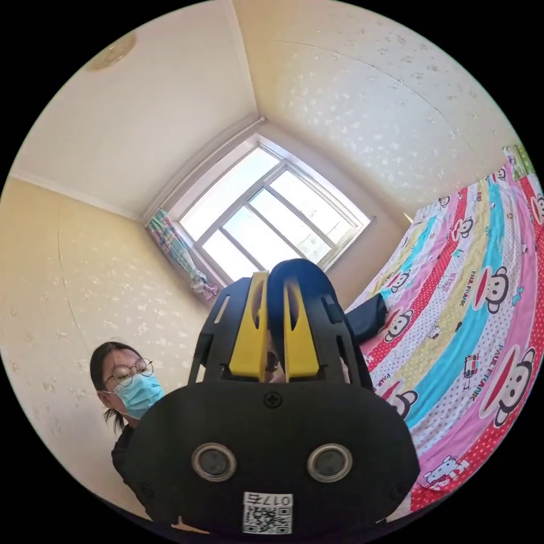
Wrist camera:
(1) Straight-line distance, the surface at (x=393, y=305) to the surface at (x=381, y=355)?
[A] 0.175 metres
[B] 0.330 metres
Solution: B
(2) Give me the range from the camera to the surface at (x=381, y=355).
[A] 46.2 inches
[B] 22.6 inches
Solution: B
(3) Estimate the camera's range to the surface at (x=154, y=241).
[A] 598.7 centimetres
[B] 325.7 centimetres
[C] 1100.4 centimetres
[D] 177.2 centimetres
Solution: D
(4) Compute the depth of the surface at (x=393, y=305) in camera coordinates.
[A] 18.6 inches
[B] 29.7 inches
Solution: B
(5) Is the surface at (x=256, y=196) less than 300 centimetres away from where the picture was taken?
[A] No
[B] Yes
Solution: B
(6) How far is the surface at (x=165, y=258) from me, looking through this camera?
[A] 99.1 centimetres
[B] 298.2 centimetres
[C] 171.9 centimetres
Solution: C
